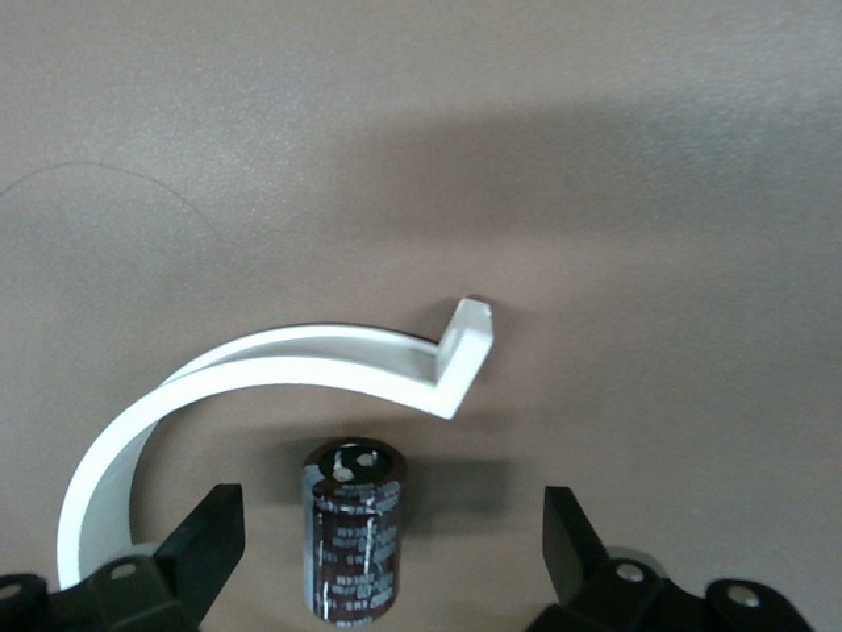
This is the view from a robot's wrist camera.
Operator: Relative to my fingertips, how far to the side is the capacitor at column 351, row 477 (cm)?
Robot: 1.0cm left
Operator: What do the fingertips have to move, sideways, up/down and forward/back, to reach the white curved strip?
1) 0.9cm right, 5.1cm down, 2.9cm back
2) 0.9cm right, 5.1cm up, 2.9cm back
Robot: 2
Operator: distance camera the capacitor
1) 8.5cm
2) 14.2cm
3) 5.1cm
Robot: 2
